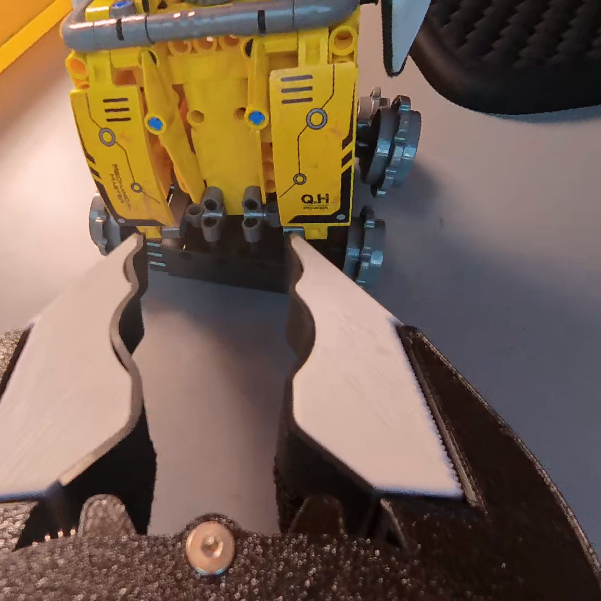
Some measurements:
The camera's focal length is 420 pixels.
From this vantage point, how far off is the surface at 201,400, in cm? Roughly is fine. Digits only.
17
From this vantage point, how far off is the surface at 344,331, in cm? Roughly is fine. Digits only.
10
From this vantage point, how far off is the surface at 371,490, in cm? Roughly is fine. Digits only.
7
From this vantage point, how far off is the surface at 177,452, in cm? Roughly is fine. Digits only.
16
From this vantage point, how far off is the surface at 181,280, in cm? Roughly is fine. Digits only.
20
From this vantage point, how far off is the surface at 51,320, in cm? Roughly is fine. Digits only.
9
